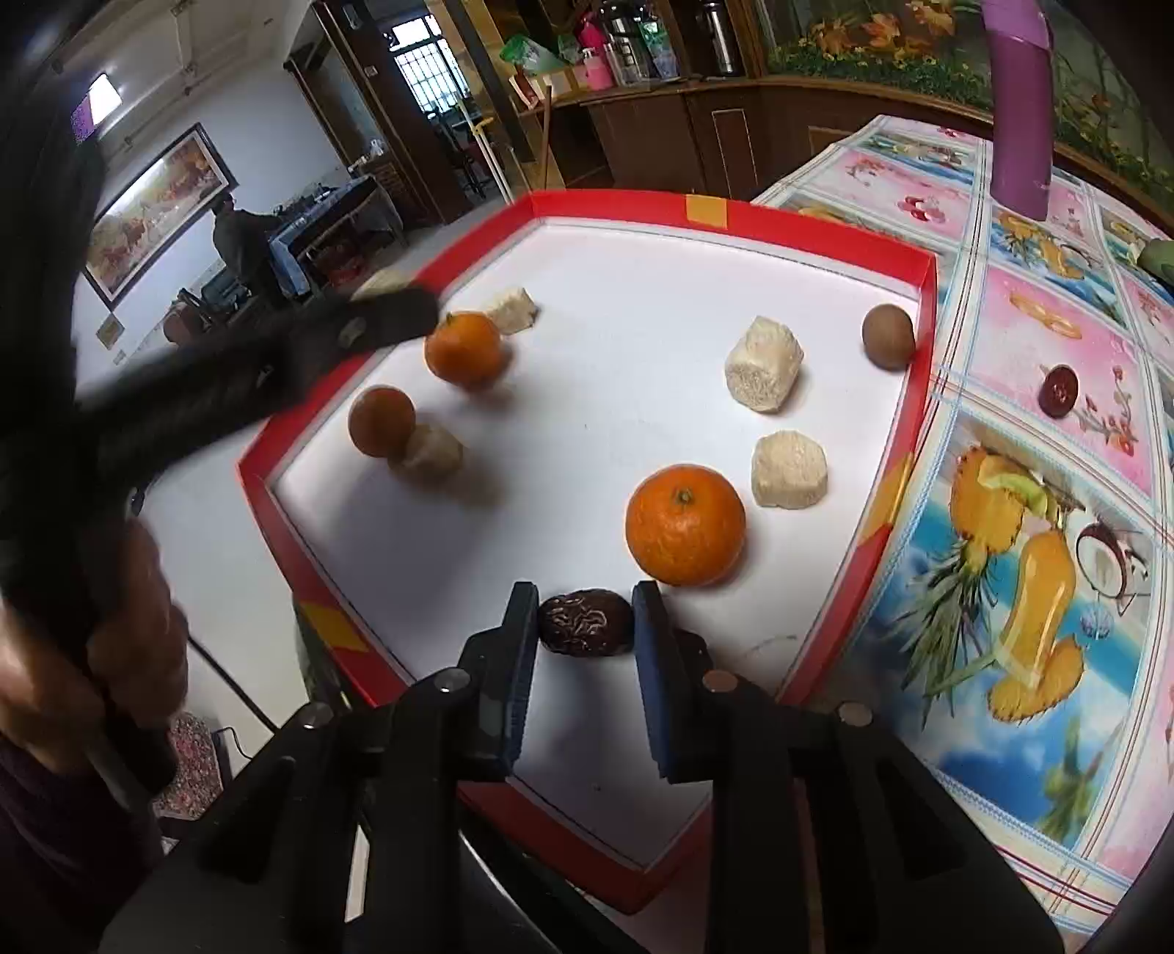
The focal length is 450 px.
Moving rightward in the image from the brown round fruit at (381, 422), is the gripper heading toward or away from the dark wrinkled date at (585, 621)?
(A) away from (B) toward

B

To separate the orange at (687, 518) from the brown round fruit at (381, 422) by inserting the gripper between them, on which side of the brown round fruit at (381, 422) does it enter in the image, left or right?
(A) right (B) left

A

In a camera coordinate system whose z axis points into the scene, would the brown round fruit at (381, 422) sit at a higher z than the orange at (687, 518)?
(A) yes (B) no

A

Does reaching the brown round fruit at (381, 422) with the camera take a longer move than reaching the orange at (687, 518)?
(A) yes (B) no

A

